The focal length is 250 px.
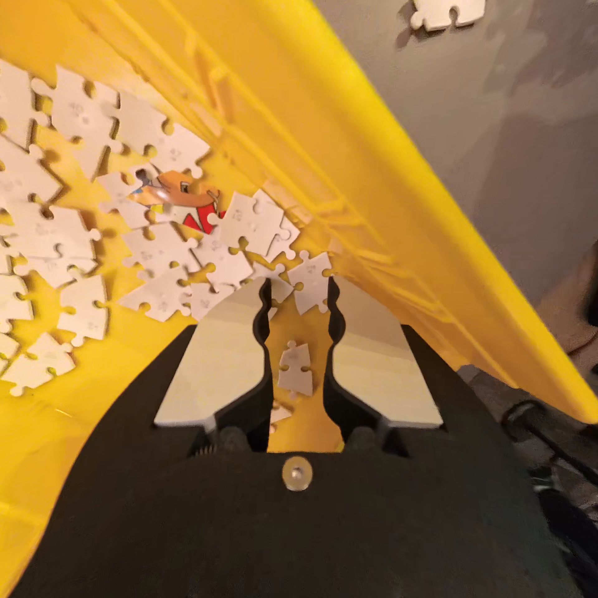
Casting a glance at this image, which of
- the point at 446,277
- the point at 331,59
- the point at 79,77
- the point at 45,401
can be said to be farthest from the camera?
the point at 45,401

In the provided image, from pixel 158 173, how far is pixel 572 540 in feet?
6.276

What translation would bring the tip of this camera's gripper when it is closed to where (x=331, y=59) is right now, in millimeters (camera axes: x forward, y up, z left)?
(-107, 24, -4)

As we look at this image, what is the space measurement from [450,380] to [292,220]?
0.103m

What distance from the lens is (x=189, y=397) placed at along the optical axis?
0.067 metres

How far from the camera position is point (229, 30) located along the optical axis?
0.043 m

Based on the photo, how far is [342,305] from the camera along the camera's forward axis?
0.334ft

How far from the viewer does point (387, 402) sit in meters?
0.066

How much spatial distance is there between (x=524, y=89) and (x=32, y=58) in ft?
0.758

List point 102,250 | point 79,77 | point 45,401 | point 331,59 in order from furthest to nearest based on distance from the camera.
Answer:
1. point 45,401
2. point 102,250
3. point 79,77
4. point 331,59

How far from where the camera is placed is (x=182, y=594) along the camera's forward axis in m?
0.036

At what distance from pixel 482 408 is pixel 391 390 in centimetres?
2.3

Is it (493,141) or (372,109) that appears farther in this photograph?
(493,141)

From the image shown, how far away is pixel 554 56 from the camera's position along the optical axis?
0.426 ft

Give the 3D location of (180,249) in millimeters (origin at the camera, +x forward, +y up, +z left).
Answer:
(132, 26, 62)

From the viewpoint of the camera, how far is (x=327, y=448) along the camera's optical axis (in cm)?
19.5

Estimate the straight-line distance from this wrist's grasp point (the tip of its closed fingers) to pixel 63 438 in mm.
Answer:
166

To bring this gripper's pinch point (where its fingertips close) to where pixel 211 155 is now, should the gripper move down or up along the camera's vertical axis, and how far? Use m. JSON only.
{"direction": "up", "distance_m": 0.060}

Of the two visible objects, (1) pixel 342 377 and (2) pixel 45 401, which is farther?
(2) pixel 45 401

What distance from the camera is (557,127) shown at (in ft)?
0.465

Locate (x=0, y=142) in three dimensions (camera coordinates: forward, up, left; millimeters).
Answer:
(108, 67, 128)

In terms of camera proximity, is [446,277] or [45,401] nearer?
[446,277]

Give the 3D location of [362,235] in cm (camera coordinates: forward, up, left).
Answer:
(7.6, 1.9, -1.9)

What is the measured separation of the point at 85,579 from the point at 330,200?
0.288ft

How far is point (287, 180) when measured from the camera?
0.280ft

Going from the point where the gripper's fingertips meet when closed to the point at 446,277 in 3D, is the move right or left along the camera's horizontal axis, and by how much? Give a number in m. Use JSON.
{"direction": "right", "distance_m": 0.036}

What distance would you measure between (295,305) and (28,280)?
0.141m
